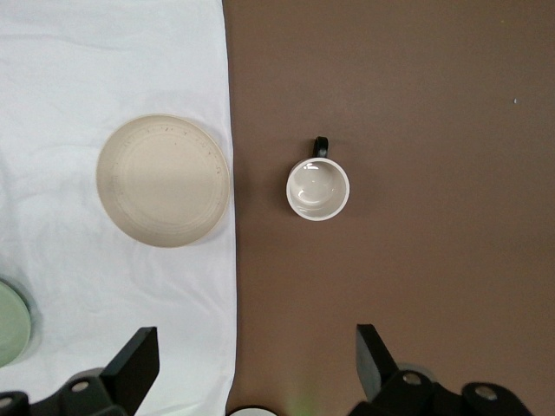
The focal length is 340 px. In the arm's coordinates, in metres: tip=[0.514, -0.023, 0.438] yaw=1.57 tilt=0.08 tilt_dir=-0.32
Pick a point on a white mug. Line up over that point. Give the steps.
White mug: pixel (318, 190)
Going straight down, the gripper lands at: (277, 195)
Gap right in the image ≈ 0.073 m
Gap up in the image ≈ 0.008 m
Image right, in the arm's axes = (cos(yaw), sin(yaw)) = (cos(1.57), sin(1.57)) = (0.001, 1.000)
Image up, in the arm's axes = (-sin(yaw), cos(yaw)) = (-1.000, 0.001)
Move = gap right × image right + gap up × image up = 0.073 × (0.001, 1.000) + 0.008 × (-1.000, 0.001) = (-0.008, 0.073) m
New position = tip + move = (0.514, -0.023) + (-0.008, 0.073) = (0.506, 0.050) m
Distance to move = √((-0.008)² + 0.073²) = 0.073 m
Lined up before the move (within 0.02 m)? 0.073 ≥ 0.02, so no
